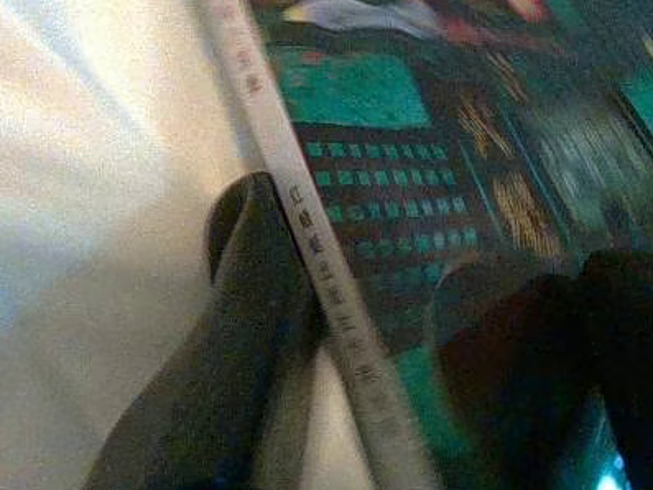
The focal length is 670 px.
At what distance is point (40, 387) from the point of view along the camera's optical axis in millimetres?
83

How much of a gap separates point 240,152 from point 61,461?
0.144 ft

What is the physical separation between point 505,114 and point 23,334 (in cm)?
7.8

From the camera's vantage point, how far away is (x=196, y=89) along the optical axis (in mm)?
97

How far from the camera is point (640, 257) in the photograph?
3.31 inches

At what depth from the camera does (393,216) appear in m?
0.093

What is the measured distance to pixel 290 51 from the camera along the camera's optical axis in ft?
0.317

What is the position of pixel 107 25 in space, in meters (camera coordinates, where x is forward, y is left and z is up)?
(0.098, 0.031, 0.032)

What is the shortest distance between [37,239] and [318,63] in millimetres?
44

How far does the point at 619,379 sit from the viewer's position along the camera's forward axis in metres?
0.077

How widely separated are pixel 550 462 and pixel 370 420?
2.4cm

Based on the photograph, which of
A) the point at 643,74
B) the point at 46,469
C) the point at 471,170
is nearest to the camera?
the point at 46,469

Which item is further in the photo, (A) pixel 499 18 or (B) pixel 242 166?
(A) pixel 499 18

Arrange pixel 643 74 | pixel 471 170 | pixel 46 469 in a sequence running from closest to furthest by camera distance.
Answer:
pixel 46 469 → pixel 471 170 → pixel 643 74

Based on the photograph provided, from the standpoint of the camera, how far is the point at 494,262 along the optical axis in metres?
0.096

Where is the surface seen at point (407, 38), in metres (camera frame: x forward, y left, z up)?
(0.105, -0.013, 0.033)

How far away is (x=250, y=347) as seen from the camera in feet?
0.239

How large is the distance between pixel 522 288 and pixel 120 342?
0.177 feet

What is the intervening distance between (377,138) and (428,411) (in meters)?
0.038

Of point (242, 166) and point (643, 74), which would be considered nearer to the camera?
point (242, 166)

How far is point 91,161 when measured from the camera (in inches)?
3.70

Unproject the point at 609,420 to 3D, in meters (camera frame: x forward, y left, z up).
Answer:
(0.082, -0.036, -0.022)
